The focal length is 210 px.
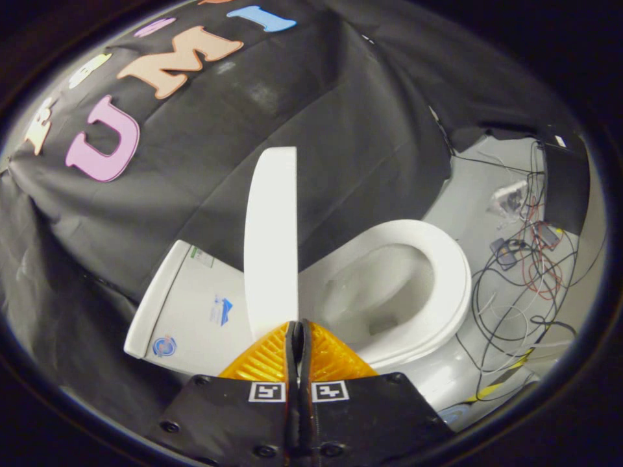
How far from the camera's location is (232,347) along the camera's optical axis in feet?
1.144

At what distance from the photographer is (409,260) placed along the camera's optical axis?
0.406 meters

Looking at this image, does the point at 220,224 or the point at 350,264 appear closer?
the point at 350,264

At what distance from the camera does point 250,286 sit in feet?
0.434

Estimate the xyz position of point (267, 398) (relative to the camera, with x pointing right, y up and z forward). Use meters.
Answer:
(-0.015, -0.068, 0.052)

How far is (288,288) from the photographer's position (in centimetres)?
13.3

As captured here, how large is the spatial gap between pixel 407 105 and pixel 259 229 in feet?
3.029

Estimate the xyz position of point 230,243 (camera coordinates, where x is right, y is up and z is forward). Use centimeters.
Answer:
(-26.8, -3.6, 66.4)

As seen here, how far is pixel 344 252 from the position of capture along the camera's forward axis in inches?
18.01

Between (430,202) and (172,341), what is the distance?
1.047 meters

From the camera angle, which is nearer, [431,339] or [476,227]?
[431,339]

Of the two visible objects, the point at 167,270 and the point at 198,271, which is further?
the point at 198,271

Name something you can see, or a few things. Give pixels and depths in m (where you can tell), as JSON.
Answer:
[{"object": "cables", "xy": [520, 279]}, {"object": "tank", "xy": [193, 318], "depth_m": 0.334}, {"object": "seat", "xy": [452, 272], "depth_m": 0.268}, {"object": "wall cloth", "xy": [335, 130], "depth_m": 0.639}, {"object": "toilet lid", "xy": [271, 233], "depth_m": 0.138}, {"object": "bowl", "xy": [381, 295], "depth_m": 0.484}]

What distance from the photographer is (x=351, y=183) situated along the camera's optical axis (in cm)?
72.3

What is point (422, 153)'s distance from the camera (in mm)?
758

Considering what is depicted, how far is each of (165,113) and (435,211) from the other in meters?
1.095

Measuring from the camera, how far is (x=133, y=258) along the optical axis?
0.525m

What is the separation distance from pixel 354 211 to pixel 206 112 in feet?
2.069
